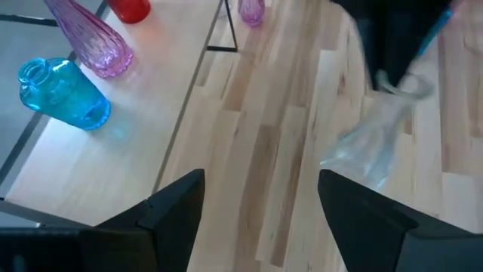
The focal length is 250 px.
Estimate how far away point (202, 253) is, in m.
0.395
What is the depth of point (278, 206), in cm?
40.7
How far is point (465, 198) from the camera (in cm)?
37.4
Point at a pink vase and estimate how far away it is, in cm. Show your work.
Position in the image: (103, 51)
Edges: (72, 47), (100, 19)
Span in pixels = √((100 - 72)² + (47 - 19)²) = 40 px
Physical span ≈ 5.3 cm
Depth = focal length × physical span / span in pixels = 250 × 5.3 / 40 = 33.1 cm
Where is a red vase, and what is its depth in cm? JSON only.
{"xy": [131, 10], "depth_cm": 39.3}
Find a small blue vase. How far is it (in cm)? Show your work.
Position in the image: (59, 93)
Edges: (54, 117), (75, 64)
Span in pixels = √((75 - 54)² + (117 - 64)²) = 57 px
Physical span ≈ 6.8 cm
Depth = focal length × physical span / span in pixels = 250 × 6.8 / 57 = 29.8 cm
